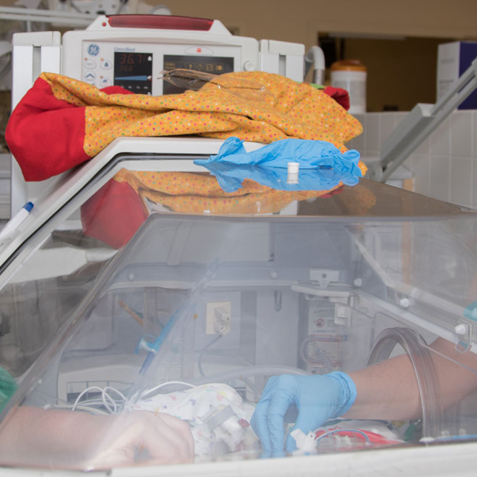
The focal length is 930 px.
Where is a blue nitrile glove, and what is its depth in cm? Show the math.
Location: (277, 161)
Edge pixels: (196, 162), (361, 169)
Size in the image = sqrt((361 - 196)^2 + (169 - 162)^2) = 165 px
True size: about 19.7 cm
Distance from the camera = focal length * true size / size in the image = 930 * 19.7 / 165 = 111.0 cm
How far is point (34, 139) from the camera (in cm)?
121.8
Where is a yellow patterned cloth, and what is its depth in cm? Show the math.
Location: (210, 110)
Edge pixels: (54, 95), (361, 126)
Size in the image = sqrt((361 - 54)^2 + (126 - 95)^2) = 309 px
True size: about 40.1 cm
Distance from the camera = focal length * true size / size in the image = 930 * 40.1 / 309 = 120.7 cm
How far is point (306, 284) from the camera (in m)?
0.980
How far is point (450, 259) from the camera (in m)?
0.896
